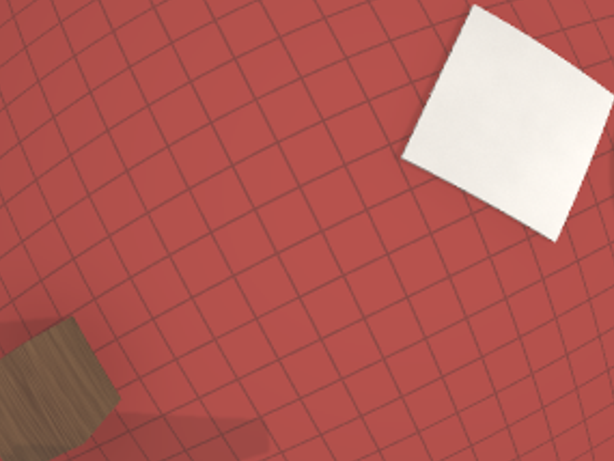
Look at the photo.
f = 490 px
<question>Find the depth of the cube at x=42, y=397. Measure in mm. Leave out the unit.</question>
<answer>139</answer>
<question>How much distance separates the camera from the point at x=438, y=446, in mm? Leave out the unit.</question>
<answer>182</answer>
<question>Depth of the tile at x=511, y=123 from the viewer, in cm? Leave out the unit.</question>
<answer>17.1</answer>
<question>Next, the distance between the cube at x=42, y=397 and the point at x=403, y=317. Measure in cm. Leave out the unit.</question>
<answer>13.4</answer>
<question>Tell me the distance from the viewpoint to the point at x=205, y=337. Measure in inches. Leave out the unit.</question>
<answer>7.0</answer>
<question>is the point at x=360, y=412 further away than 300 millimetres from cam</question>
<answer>no</answer>
